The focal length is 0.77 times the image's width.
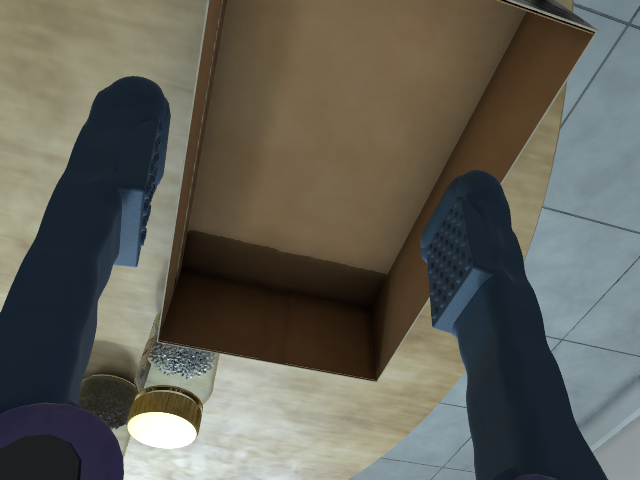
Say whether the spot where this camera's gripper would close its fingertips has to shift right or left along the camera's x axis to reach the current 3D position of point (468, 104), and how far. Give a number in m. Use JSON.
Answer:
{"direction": "right", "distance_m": 0.090}

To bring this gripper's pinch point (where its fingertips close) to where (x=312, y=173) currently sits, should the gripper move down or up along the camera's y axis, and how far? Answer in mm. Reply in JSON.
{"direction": "up", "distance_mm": 25}

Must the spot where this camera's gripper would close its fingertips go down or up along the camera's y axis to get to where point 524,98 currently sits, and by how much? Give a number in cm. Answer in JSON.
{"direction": "up", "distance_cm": 5.1}

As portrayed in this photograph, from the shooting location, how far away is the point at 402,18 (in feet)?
0.851

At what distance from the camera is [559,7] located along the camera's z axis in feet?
0.704

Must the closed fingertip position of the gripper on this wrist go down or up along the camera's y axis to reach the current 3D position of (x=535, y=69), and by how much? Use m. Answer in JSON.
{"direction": "up", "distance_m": 0.064}

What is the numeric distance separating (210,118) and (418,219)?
0.151m

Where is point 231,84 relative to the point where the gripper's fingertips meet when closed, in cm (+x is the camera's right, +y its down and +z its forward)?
(-4.7, -7.1, 14.7)

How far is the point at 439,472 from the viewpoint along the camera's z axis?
2130mm

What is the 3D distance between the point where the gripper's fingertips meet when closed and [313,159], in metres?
0.180

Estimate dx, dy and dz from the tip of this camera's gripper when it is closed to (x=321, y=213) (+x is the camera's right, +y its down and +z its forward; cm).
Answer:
(0.4, -0.1, 20.4)

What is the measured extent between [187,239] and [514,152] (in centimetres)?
22.4

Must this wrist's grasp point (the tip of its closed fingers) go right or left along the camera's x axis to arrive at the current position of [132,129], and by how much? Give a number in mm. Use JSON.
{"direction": "left", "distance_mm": 37}

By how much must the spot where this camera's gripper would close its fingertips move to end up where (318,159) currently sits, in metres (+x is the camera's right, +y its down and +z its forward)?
(0.002, -0.033, 0.177)

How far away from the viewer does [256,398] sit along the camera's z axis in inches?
18.81

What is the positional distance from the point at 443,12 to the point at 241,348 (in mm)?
236

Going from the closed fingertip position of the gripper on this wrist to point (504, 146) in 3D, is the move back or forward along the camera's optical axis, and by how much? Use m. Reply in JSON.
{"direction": "forward", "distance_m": 0.113}

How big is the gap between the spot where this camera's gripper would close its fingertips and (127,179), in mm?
53

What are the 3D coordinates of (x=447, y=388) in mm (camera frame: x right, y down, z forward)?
(120, 140, 468)

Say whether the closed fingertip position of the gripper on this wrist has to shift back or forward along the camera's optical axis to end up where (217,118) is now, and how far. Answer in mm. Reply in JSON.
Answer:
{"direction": "forward", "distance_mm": 160}
